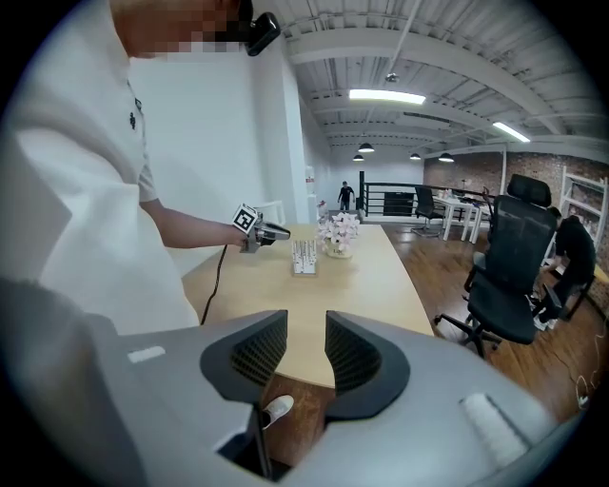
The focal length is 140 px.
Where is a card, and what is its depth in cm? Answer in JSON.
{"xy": [304, 255], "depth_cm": 51.6}
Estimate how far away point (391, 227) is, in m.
2.883
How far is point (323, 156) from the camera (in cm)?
376.4
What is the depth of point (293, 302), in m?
0.426
